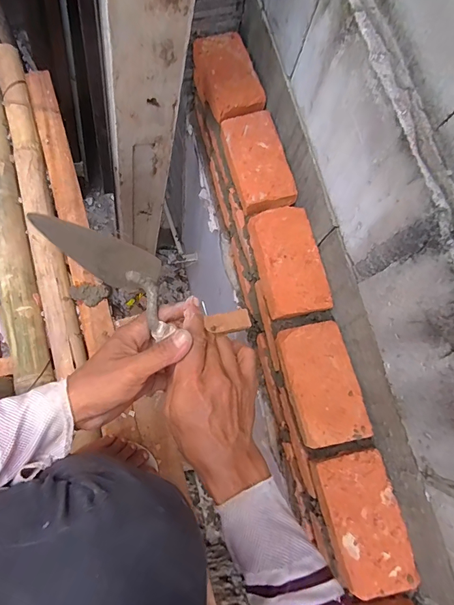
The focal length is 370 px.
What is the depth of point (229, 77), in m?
0.791
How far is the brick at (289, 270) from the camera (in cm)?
69.5
